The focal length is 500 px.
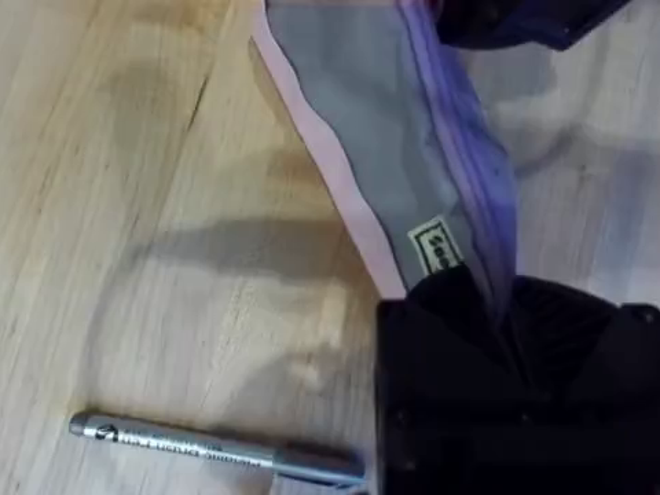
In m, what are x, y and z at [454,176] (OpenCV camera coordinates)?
(0.045, -0.025, 0.177)

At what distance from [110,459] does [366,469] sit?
4.93 inches

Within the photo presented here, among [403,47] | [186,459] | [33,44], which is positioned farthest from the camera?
[33,44]

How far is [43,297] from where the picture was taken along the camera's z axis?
0.854ft

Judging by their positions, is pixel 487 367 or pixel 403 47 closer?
pixel 487 367

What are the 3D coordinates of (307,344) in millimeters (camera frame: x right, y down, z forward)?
(-11, 50, 259)

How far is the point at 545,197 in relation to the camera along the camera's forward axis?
0.269m

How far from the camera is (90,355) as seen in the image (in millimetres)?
257

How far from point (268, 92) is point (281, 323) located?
12.4 cm

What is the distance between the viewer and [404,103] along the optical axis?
0.187 m

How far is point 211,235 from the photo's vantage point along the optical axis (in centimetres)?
26.5

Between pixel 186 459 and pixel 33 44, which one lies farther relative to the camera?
pixel 33 44

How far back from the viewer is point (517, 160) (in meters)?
0.271

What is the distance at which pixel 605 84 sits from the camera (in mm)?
277

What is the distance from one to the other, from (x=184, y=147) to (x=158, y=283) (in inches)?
2.84

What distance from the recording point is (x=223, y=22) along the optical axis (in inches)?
10.95

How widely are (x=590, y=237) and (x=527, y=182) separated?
46 mm
